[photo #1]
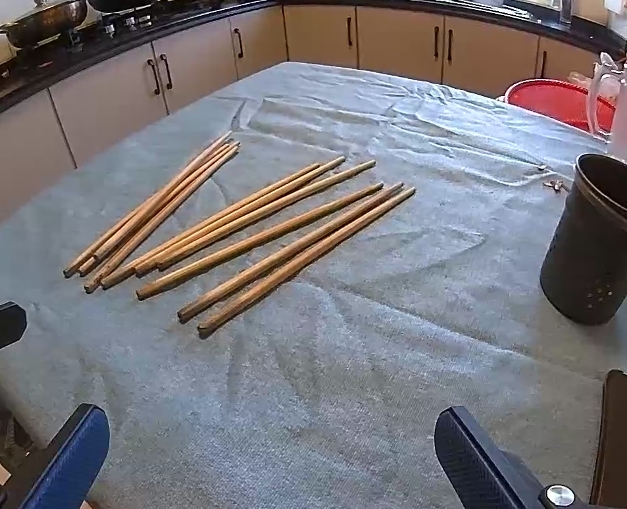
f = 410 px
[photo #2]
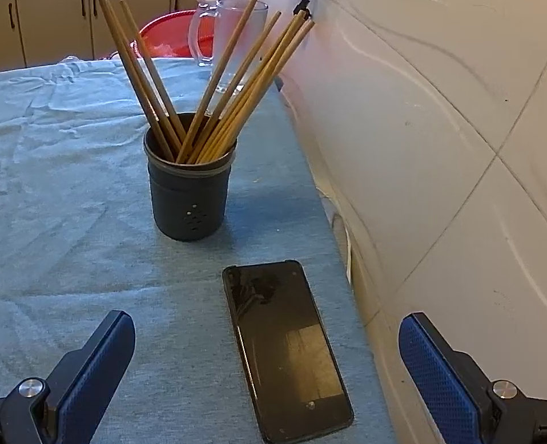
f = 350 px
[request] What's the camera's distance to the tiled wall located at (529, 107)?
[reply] 23.5 cm
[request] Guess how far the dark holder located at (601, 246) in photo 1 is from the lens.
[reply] 21.2 cm
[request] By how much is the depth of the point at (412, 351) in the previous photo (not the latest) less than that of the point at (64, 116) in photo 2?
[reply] 20.8 cm
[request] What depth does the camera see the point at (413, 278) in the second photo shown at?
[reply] 43.1 cm
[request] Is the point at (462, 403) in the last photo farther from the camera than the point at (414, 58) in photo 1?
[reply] No
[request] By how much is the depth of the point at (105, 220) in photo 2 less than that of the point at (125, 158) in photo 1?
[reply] 10.7 cm
